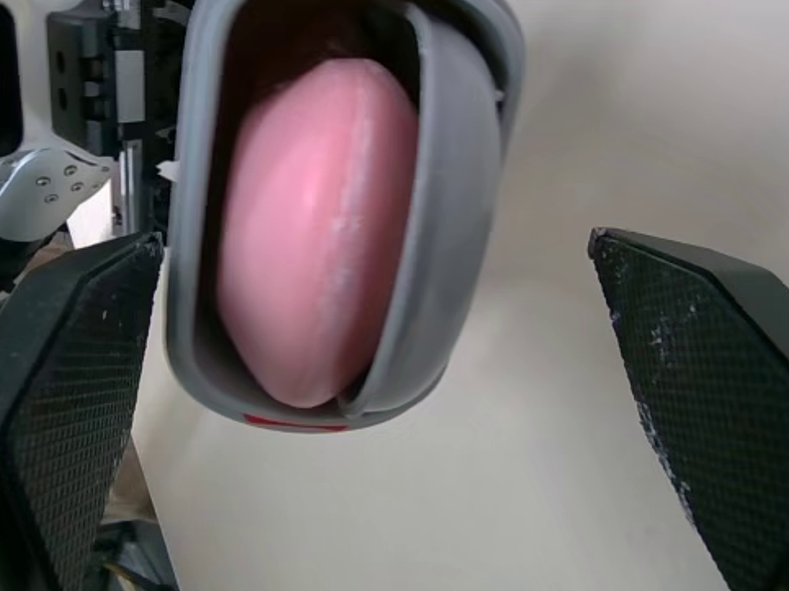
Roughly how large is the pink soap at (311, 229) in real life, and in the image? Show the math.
Physical span ≈ 4.5 cm
Endpoints: (282, 402), (341, 60)
Span in pixels = √((341 - 282)² + (402 - 60)²) = 347 px
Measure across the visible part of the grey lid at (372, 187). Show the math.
Physical span ≈ 4.1 cm
Endpoints: (179, 157), (492, 207)
Span in pixels = √((492 - 179)² + (207 - 157)²) = 317 px
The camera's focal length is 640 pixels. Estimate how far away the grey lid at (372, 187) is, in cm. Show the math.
Distance = focal length × physical span / span in pixels = 640 × 4.1 / 317 = 8.3 cm
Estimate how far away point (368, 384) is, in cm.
8.0
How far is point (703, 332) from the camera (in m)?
0.073
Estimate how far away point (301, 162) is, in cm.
7.7
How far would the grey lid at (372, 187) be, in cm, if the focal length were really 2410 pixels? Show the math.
Distance = focal length × physical span / span in pixels = 2410 × 4.1 / 317 = 31.2 cm
